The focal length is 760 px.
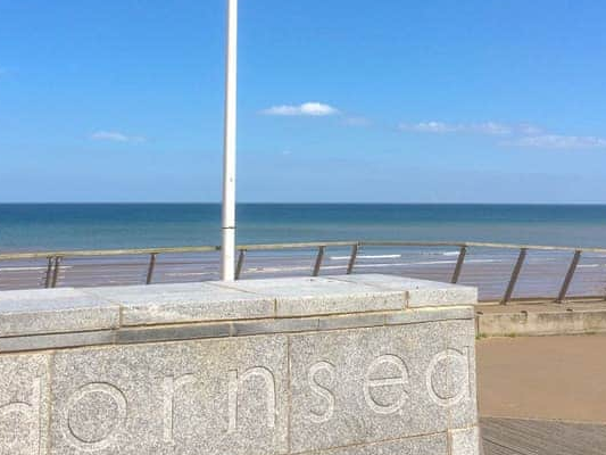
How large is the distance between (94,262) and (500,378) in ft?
92.3

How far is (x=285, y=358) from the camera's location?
4.12m

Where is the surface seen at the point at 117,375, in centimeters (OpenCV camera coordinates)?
(-89, 72, 369)

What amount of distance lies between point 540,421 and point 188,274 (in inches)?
666

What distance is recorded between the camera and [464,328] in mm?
4604

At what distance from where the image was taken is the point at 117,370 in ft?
12.1

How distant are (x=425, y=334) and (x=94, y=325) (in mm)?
1911

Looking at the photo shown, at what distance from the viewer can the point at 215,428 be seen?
155 inches

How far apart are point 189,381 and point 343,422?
3.12ft

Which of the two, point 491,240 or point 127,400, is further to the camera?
point 491,240

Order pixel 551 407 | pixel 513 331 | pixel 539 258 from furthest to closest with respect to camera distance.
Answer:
pixel 539 258 → pixel 513 331 → pixel 551 407

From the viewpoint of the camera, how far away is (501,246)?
13492 mm

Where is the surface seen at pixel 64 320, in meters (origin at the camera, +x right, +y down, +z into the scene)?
(-1.12, 0.43, 3.56)

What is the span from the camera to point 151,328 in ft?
12.4

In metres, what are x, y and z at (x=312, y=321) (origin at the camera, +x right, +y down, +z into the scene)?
(0.05, 0.51, 4.18)

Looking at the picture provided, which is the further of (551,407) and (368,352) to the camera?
(551,407)

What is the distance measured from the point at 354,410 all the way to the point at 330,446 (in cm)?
24

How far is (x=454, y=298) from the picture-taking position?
4.58m

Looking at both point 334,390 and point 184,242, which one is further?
point 184,242

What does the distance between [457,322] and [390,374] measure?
21.2 inches

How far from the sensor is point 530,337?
463 inches

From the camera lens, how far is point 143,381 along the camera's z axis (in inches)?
148

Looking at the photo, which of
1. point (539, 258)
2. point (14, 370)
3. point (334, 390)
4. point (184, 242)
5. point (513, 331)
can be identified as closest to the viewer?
point (14, 370)
